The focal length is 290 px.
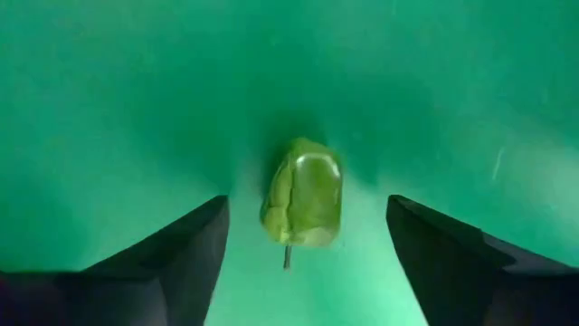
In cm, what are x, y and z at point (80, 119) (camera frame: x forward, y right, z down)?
(10.7, -7.6, -1.5)

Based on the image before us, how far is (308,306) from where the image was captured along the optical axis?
0.15 m

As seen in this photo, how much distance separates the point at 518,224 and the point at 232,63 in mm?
143

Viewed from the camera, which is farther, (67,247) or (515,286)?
(67,247)

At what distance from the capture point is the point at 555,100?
0.369 feet

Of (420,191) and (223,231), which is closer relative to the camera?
(223,231)

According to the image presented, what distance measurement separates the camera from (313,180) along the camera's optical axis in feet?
0.32

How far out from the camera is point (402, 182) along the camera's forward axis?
4.83 inches

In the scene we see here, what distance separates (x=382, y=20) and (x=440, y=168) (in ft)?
0.21

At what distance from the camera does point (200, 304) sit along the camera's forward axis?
0.08 m

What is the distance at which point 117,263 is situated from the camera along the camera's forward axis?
60mm

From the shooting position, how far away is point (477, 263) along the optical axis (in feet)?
0.21

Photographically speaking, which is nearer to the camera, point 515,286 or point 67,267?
point 515,286

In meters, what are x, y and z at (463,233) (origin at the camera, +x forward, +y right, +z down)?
(0.075, 0.045, 0.018)

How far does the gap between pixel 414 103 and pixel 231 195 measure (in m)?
0.08

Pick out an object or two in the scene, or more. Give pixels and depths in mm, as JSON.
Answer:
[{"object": "small green pepper", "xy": [303, 201], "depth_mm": 98}]

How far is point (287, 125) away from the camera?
11.1 cm

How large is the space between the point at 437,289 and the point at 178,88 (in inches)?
4.04
